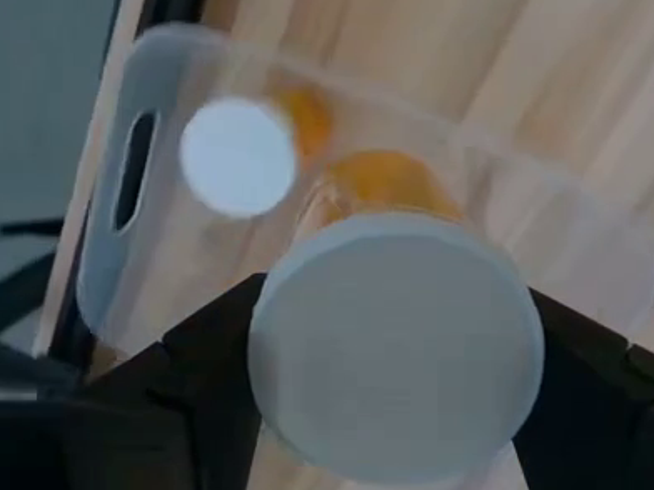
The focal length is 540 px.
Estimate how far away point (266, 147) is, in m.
0.197
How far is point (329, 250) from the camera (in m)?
0.075
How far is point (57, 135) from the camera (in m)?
1.326
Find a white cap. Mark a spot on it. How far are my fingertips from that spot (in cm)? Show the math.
Where the fingertips would meet: pixel (384, 306), depth ≈ 11.0 cm
White cap: pixel (399, 349), depth ≈ 7.7 cm
Forward = object depth - fingertip depth = 7.7 - 11.0 = -3.3 cm
Right of the fingertips ≈ -0.1 cm
Down from the fingertips ≈ 0.1 cm
Distance = √(forward² + right² + down²) = √((-3.3)² + (-0.1)² + 0.1²) = 3.3 cm
